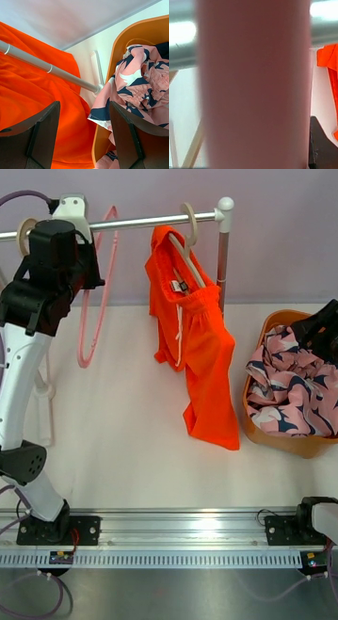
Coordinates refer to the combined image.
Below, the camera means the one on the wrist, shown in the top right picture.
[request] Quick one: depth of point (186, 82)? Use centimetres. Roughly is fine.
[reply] I'd say 67 centimetres.
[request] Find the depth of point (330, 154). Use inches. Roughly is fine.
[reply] 3 inches or so.
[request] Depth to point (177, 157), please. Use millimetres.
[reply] I'd estimate 599 millimetres.
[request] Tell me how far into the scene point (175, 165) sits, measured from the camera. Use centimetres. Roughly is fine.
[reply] Looks like 59 centimetres.
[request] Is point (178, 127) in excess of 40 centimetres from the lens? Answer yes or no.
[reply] yes
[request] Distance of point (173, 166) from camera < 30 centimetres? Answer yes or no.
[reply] no
